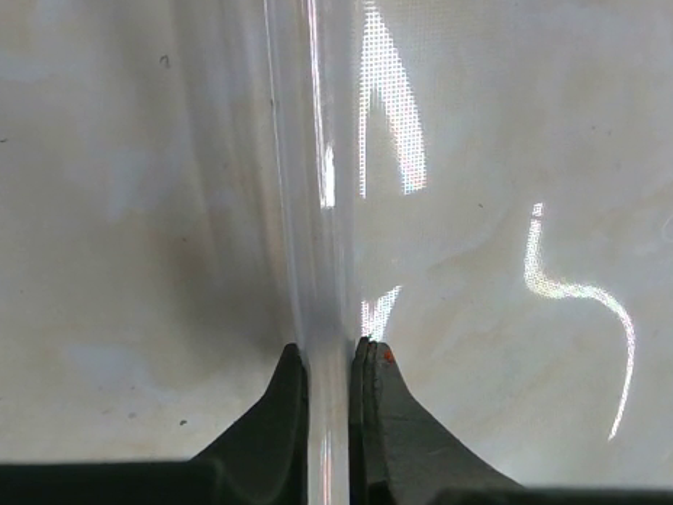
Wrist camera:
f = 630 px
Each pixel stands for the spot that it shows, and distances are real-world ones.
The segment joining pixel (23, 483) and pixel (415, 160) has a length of 4.7 in.
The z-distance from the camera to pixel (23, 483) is 1.3 in.
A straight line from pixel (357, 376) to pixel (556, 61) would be 3.4 in long.
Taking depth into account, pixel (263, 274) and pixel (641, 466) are 7.2 in apart.
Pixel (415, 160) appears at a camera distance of 5.6 in.
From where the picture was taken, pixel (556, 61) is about 5.7 in away.
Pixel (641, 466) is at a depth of 9.4 in.
